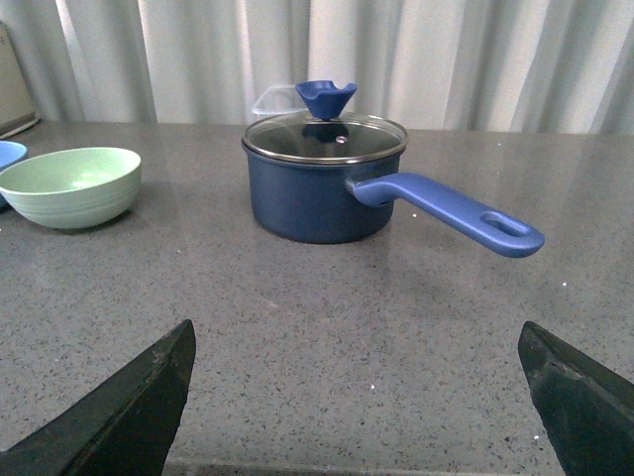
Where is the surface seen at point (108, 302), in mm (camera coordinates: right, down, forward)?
(-169, 49, 318)

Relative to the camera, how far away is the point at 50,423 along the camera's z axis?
0.214ft

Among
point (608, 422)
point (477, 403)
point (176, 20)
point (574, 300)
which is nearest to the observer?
point (608, 422)

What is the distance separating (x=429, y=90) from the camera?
0.733 metres

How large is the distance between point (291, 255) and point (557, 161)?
49.2 centimetres

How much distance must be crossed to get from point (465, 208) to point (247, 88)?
2.006ft

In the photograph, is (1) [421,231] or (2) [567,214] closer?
(1) [421,231]

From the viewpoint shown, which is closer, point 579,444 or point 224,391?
point 579,444

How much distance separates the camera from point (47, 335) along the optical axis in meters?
0.285

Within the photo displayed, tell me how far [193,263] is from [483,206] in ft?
0.831

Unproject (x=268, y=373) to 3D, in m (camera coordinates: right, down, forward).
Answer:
(-0.032, 0.085, 0.257)

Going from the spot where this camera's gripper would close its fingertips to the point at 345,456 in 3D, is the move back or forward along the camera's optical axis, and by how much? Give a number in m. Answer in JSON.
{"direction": "forward", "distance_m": 0.110}

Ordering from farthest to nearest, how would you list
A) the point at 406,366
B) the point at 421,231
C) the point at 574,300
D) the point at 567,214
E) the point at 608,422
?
the point at 567,214 > the point at 421,231 > the point at 574,300 > the point at 406,366 > the point at 608,422

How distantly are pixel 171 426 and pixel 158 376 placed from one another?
0.052ft

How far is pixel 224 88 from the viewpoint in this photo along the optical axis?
76.8cm

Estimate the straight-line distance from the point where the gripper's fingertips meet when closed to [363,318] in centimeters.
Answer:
20.7

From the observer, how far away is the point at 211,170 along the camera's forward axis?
0.568 m

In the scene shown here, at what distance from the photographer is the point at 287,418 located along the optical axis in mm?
229

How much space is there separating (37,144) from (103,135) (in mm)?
106

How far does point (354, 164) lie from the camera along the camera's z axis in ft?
1.140

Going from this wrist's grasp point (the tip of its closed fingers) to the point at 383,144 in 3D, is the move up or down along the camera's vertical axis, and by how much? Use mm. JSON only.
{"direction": "up", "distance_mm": 118}

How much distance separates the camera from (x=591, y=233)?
42.1 cm

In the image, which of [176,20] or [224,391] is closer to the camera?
[224,391]

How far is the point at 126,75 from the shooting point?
0.766m

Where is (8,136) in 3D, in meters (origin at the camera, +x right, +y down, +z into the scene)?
(-0.565, -0.194, 0.714)

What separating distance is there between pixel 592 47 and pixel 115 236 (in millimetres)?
836

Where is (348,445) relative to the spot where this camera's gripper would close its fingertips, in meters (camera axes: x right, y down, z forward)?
(0.009, 0.089, 0.115)
